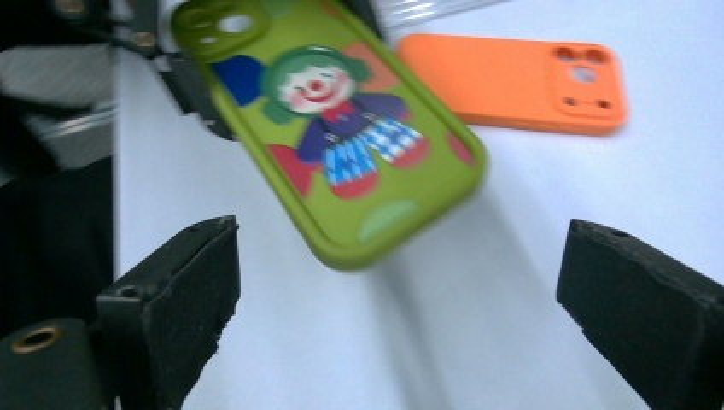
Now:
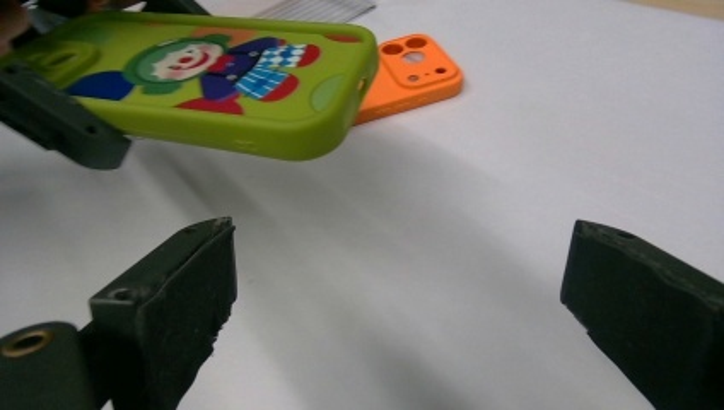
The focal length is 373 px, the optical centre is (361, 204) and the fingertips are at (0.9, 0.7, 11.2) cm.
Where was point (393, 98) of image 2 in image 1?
[539, 116]
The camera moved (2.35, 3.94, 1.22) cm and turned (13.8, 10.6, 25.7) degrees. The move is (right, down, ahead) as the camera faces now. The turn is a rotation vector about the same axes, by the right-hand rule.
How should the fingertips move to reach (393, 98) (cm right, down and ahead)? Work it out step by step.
Match in image 1: (539, 116)
Lens distortion: small
Corrected for the turn = (539, 116) rotated by (-13.8, -10.6, -25.7) degrees = (426, 160)
Shift in y = 160 − 98 = 62 px
Pixels from centre = 160 − 204 = -44 px
Depth = (focal length × move down − pixels from centre × move ahead) ÷ shift = (373 × 3.94 − (-44) × 1.22) ÷ 62 = (1469.62 − (-53.68)) ÷ 62 = 1523.3 ÷ 62 = 24.6 cm
Right of the camera = (x − centre x) × depth ÷ focal length = (393 − 361) × 24.6 ÷ 373 = 2.1 cm
Down from the camera = (y − centre y) × depth ÷ focal length = (98 − 204) × 24.6 ÷ 373 = -7.0 cm
Offset = (right, down, depth) − fingertips = (2.1, -7.0, 24.6) − (0.9, 0.7, 11.2) = (1.2, -7.7, 13.4) cm
Between the fingers? no
